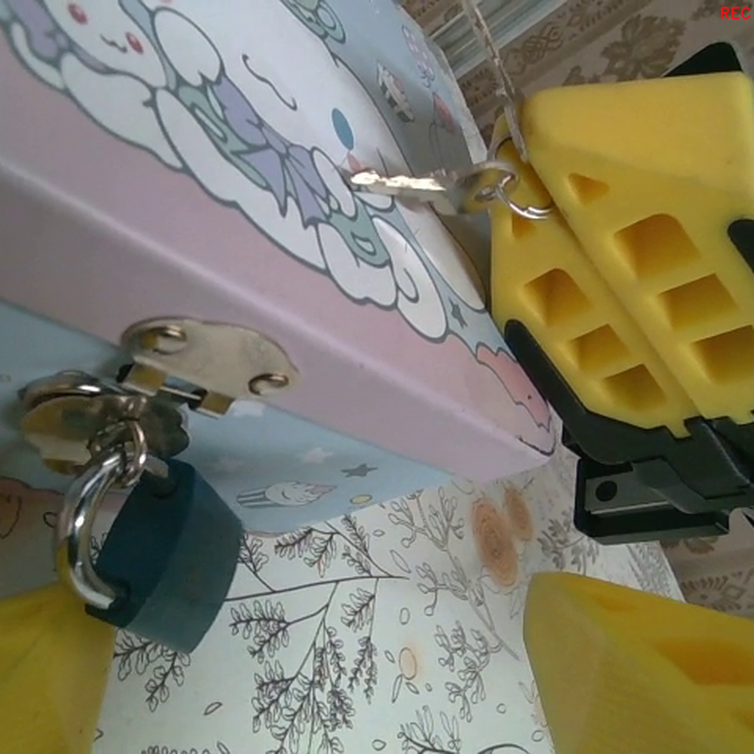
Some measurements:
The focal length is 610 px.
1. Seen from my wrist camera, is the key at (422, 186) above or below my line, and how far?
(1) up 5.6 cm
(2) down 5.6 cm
(1)
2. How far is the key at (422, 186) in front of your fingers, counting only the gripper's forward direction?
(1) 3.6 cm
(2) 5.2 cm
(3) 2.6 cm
(1)
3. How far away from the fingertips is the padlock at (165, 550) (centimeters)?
2.7 cm
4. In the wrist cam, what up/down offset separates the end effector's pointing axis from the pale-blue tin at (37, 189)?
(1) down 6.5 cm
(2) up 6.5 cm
(2)
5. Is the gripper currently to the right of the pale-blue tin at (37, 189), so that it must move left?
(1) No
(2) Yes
(2)
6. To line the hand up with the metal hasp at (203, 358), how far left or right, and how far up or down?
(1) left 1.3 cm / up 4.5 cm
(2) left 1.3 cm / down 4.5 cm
(1)
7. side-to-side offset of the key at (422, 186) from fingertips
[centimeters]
right 1.7 cm
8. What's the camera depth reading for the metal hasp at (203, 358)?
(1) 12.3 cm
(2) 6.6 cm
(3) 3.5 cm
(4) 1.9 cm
(2)
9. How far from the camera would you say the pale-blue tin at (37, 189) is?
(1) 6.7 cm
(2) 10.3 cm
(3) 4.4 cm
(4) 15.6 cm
(3)
